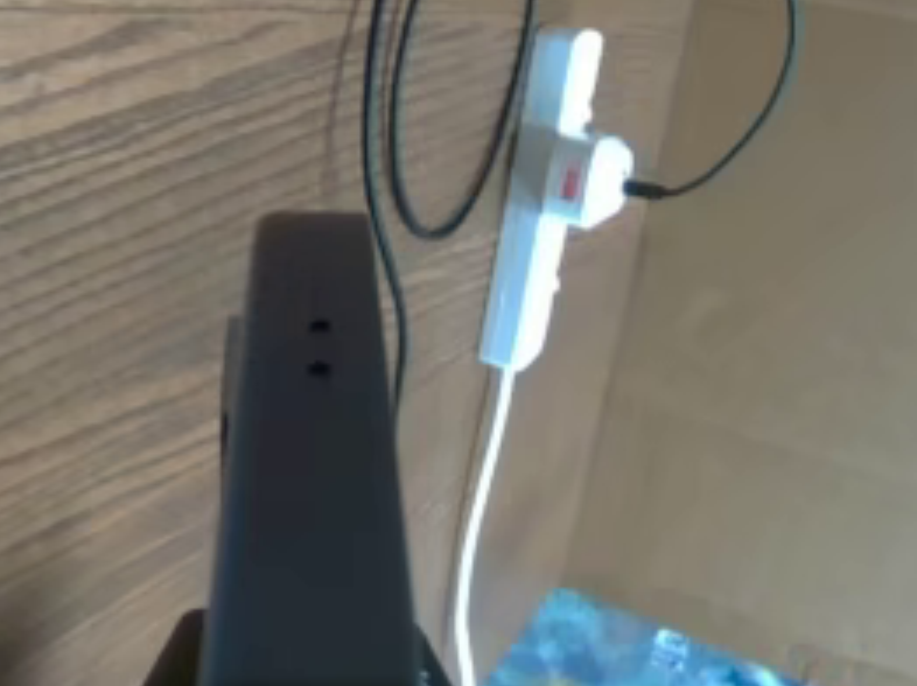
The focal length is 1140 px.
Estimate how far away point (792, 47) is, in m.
0.946
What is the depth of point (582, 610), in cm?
113.9
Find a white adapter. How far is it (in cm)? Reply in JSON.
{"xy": [568, 173], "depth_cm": 63.5}
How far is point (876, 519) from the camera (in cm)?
98.1
